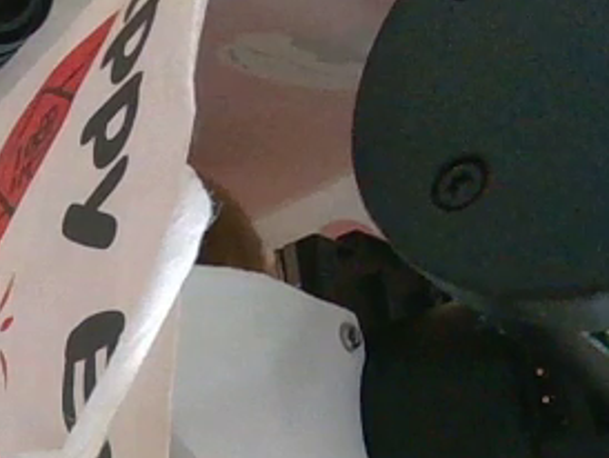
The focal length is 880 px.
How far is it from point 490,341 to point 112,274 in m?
0.091

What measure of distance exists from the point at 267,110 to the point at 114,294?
0.378 feet

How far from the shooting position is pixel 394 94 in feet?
0.368

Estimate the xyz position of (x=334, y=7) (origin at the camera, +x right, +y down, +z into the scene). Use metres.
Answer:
(0.005, -0.041, 0.174)

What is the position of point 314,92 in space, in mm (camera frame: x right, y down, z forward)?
(1, -30, 200)

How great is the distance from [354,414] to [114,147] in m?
0.088

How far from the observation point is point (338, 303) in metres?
0.189

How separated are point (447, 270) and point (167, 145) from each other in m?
0.033

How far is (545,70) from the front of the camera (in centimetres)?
9.9

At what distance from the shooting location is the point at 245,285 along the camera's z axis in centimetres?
15.9

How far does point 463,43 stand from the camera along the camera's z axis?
10.8 centimetres

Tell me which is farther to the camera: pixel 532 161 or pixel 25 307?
pixel 25 307

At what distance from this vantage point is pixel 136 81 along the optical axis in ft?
0.361

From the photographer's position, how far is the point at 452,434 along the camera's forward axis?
0.165 m

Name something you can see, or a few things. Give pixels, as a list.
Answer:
- white string handle (94, 439)

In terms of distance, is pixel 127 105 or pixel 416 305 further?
pixel 416 305

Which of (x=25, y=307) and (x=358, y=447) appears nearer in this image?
(x=25, y=307)

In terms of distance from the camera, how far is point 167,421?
3.39 inches
